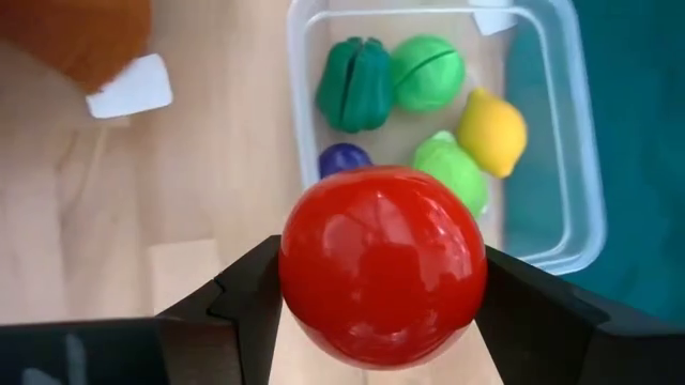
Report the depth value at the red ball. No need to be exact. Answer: about 3 inches
